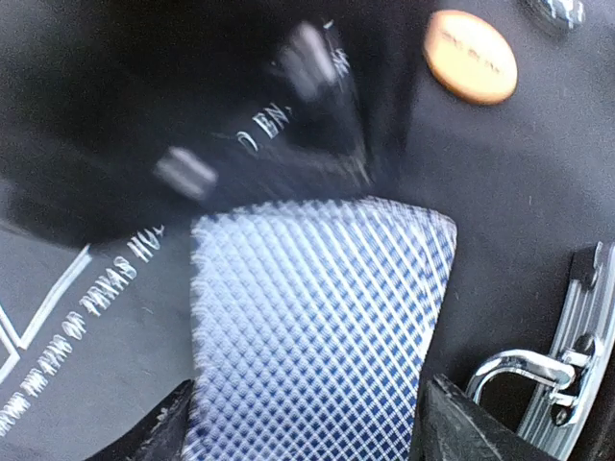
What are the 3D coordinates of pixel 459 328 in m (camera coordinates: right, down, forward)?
(0.056, 0.037, 0.109)

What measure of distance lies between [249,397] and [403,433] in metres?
0.05

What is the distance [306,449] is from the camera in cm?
8.4

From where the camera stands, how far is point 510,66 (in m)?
0.12

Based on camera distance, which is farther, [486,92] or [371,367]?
[486,92]

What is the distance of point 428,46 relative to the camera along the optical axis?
12.1 cm

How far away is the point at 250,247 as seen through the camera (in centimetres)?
9.2

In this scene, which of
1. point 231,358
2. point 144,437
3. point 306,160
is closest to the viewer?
point 144,437

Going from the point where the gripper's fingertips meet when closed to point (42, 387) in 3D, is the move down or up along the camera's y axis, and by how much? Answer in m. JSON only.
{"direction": "down", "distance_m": 0.020}

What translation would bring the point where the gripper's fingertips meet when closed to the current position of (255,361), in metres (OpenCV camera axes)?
(-0.017, -0.014, -0.006)

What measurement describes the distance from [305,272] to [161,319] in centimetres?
5.9

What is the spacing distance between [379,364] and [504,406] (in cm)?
6.8

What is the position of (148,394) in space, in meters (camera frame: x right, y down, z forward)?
(-0.061, 0.063, 0.104)

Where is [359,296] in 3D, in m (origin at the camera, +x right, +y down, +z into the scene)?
(0.014, 0.019, 0.090)

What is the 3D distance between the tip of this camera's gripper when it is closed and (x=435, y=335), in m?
0.05

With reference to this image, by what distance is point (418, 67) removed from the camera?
0.401 feet

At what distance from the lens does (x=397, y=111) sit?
11.9 cm

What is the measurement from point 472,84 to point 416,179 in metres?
0.05

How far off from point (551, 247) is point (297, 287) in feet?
0.36

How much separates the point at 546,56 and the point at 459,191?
0.347 feet

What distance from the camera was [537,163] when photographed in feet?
0.39

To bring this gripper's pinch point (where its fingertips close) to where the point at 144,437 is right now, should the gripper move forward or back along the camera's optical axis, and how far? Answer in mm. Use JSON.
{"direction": "back", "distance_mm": 32}

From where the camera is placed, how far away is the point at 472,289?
11.1 centimetres

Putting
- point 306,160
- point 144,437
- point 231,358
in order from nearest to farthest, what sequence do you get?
point 144,437
point 231,358
point 306,160

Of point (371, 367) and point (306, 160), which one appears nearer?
point (371, 367)

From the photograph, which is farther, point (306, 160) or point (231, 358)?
point (306, 160)

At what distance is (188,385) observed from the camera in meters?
0.09
